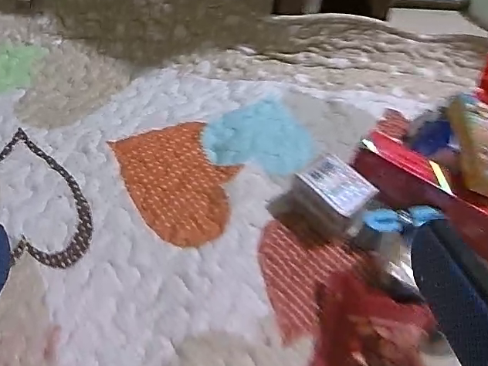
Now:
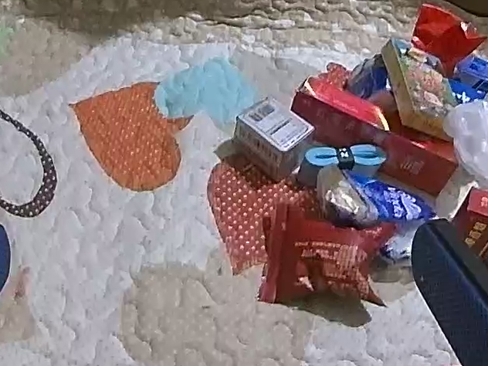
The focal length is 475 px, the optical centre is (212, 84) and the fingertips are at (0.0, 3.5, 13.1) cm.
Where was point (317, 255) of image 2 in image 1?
[375, 333]
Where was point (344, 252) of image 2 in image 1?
[404, 331]
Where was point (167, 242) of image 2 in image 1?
[212, 308]
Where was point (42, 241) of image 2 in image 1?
[75, 296]
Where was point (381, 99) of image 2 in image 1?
[445, 158]
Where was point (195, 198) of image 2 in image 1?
[244, 259]
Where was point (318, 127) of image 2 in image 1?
[379, 186]
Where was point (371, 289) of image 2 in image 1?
out of view
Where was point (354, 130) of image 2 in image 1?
[415, 191]
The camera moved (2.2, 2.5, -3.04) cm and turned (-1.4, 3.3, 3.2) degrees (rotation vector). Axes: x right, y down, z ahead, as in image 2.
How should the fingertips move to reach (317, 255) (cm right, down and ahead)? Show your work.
Match in image 1: (375, 333)
Lens distortion: too large to triangulate
Depth by eye ≈ 26.0 cm
Right of the camera ≈ 6.2 cm
Down from the camera ≈ 10.0 cm
Offset = (right, down, depth) - fingertips = (6.2, 10.0, 26.0) - (0.0, 3.5, 13.1) = (6.2, 6.5, 12.9) cm
Would closing now pinch that exact spot? no
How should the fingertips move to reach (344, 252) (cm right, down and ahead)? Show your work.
Match in image 1: (404, 331)
Lens distortion: too large to triangulate
Depth by eye ≈ 25.5 cm
Right of the camera ≈ 7.7 cm
Down from the camera ≈ 9.7 cm
Offset = (right, down, depth) - fingertips = (7.7, 9.7, 25.5) - (0.0, 3.5, 13.1) = (7.7, 6.2, 12.4) cm
Would closing now pinch that exact spot? no
